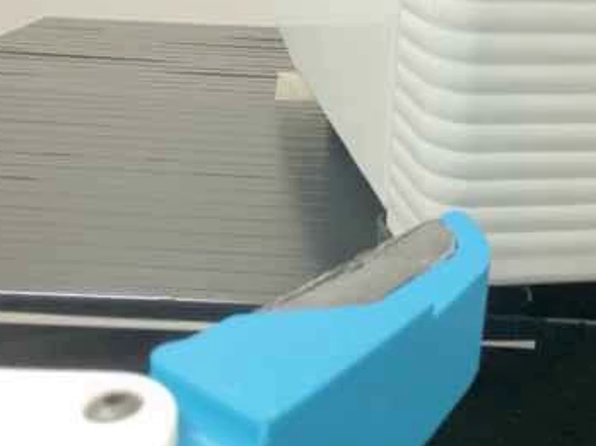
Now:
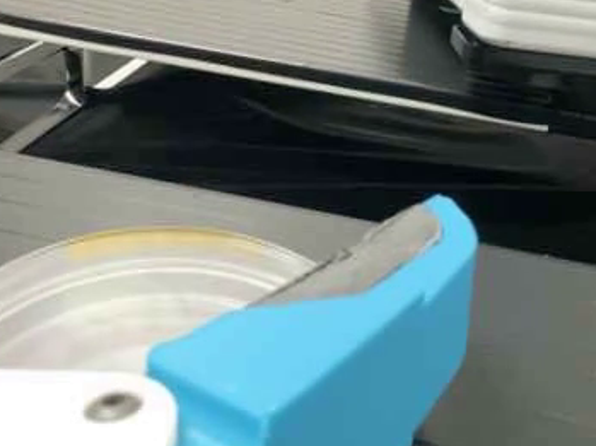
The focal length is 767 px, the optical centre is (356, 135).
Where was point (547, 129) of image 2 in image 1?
[533, 346]
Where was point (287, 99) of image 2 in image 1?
hidden
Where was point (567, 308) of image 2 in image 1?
out of view
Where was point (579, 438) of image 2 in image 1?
out of view
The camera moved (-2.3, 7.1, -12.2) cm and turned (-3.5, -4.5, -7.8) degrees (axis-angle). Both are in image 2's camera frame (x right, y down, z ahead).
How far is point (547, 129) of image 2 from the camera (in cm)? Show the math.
Match in image 1: (533, 346)
Lens distortion: small
Corrected for the turn = (533, 346) rotated by (3.5, 4.5, 7.8) degrees = (567, 326)
Parallax in y = 326 − 129 = 197 px
Pixels from centre = 326 − 135 = 191 px
Depth = (focal length × move down − pixels from centre × move ahead) / parallax = (767 × 7.1 − 191 × (-12.2)) / 197 = (5445.7 − (-2330.2)) / 197 = 7775.9 / 197 = 39.5 cm
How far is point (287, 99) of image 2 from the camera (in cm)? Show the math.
Match in image 1: hidden, so can't triangulate
Depth by eye ≈ 83.7 cm
